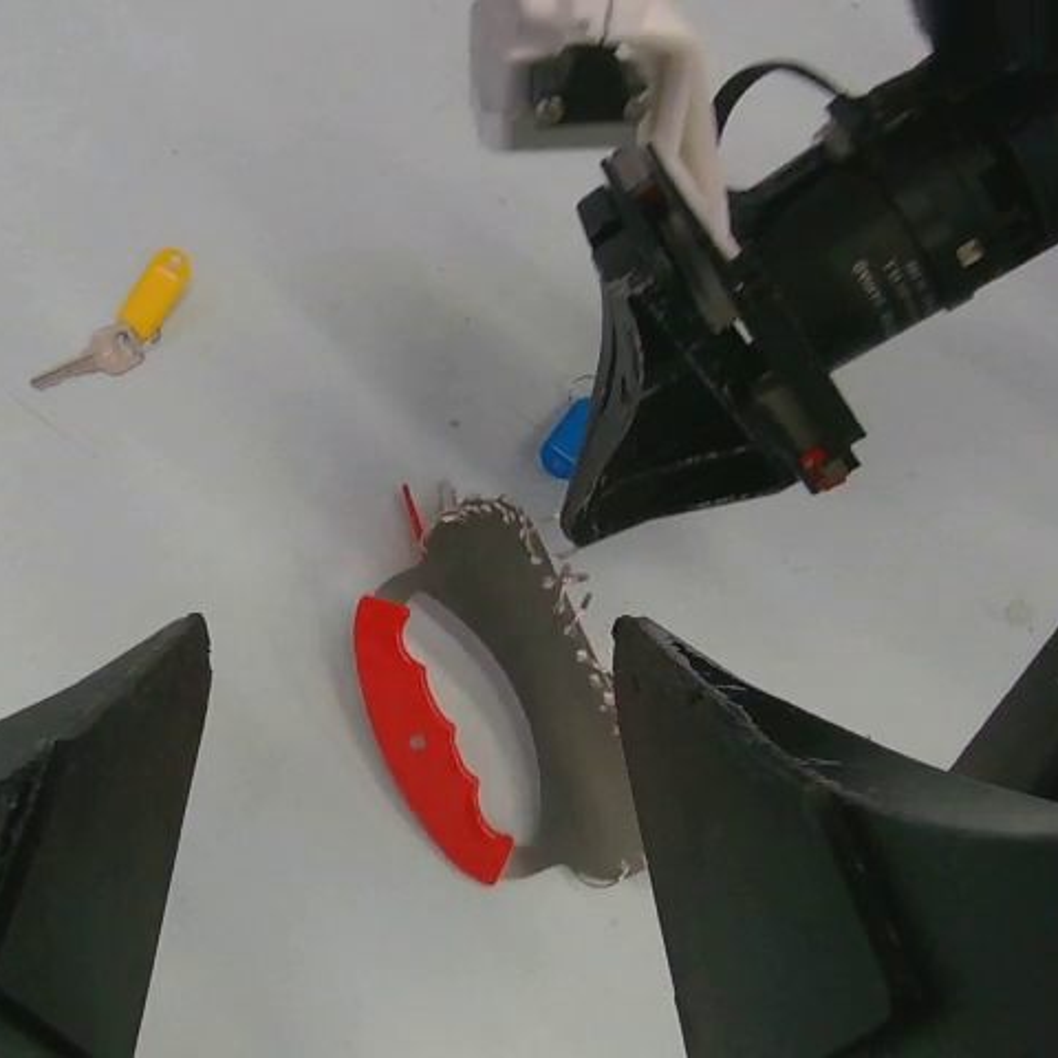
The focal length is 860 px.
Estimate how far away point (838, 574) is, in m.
0.372
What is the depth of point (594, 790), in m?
0.324
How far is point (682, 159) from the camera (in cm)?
20.1
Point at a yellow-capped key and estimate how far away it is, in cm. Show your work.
Pixel: (157, 292)
Opposite edges: (133, 330), (182, 252)
Size in the image = sqrt((182 - 133)^2 + (330 - 252)^2) = 92 px
Actual size: about 4.4 cm
Depth = focal length * actual size / size in the image = 860 * 4.4 / 92 = 41.1 cm
